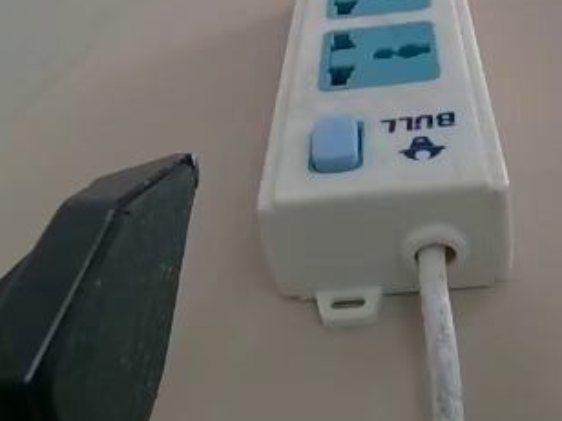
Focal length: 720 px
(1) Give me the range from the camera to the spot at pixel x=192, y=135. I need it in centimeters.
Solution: 25.0 cm
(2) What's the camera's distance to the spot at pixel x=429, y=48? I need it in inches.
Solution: 7.6 in
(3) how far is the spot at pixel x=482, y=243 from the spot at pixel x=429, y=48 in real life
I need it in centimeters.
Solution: 6.2 cm
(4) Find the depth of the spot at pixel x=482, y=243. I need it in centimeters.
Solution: 16.1 cm
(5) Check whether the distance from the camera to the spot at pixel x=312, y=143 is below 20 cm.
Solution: yes
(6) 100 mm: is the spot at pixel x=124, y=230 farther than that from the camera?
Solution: no
